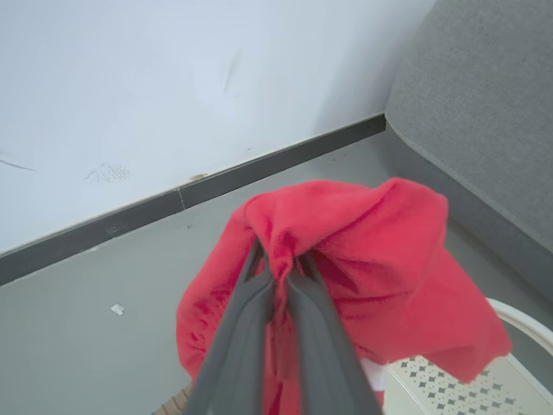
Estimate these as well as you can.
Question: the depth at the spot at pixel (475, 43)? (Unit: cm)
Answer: 26.9 cm

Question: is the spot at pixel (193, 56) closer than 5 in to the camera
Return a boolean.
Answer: false

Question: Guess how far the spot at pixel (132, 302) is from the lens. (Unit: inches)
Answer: 13.8 in

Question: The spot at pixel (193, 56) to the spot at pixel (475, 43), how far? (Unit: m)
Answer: 0.295 m

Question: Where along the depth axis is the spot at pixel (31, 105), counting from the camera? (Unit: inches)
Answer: 10.0 in

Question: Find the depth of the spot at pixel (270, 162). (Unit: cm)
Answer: 47.7 cm

